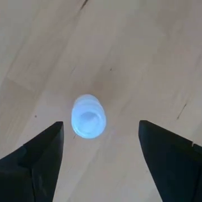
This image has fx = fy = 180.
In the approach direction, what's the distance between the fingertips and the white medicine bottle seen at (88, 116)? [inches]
1.8 inches.

